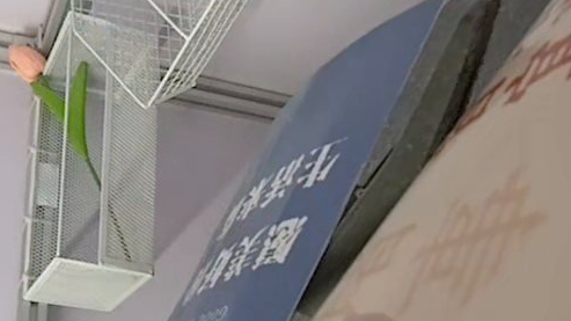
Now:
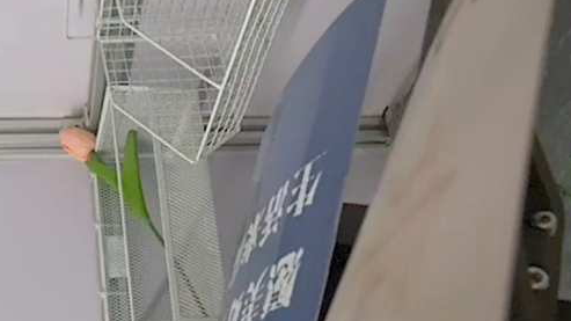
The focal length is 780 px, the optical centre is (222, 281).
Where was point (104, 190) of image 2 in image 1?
[46, 116]
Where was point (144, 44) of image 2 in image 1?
out of view
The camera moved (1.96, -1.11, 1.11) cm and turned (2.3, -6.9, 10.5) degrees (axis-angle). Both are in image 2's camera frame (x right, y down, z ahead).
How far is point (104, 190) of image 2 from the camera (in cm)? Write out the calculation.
Same point in image 1: (46, 116)
Lens distortion: small, but non-square pixels can throw off triangulation
Depth by eye ≈ 96.0 cm
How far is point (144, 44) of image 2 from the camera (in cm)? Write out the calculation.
Same point in image 1: out of view, so can't triangulate
Depth by eye ≈ 82.5 cm
